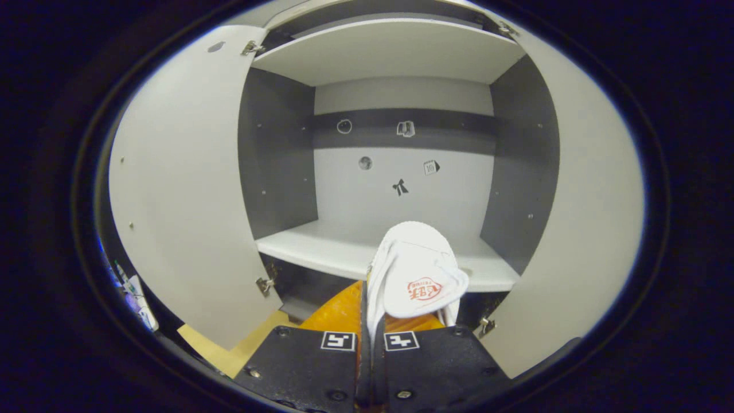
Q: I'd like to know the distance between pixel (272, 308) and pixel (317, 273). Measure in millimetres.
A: 197
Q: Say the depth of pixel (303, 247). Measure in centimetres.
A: 36.5
